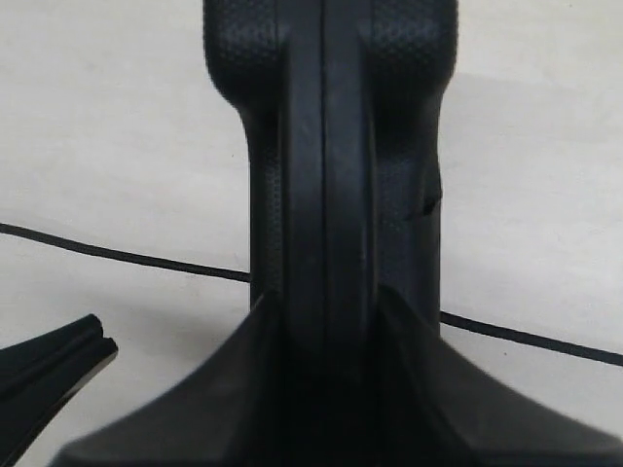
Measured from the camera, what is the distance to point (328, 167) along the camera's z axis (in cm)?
10.3

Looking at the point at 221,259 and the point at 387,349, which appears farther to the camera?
the point at 221,259

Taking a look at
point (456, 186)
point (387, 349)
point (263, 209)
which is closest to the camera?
point (387, 349)

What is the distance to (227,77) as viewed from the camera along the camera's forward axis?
0.359ft

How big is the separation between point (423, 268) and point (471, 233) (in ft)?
0.564

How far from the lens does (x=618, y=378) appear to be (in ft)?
0.926

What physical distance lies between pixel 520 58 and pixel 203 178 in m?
0.219

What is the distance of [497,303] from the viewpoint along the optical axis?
29.6cm

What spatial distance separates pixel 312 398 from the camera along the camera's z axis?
0.103 metres

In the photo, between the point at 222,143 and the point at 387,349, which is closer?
the point at 387,349

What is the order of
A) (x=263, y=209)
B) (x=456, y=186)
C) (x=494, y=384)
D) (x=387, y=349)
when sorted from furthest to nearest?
(x=456, y=186) > (x=263, y=209) > (x=387, y=349) > (x=494, y=384)

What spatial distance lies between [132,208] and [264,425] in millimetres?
288

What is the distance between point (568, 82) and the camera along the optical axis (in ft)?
0.975

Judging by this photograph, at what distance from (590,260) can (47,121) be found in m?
0.378

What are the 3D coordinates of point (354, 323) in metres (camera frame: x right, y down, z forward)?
(0.009, 0.023, 0.101)

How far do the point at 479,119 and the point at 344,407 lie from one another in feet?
0.809

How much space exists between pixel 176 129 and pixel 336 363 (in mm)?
271

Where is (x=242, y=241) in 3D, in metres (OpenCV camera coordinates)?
(-0.046, 0.019, 0.324)

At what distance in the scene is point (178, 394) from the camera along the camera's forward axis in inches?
2.85

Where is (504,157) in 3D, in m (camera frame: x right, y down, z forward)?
(0.121, -0.035, 0.300)

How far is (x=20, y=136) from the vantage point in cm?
35.7

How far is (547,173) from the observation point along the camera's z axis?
0.296m

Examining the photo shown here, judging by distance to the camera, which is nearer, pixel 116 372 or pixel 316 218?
pixel 316 218
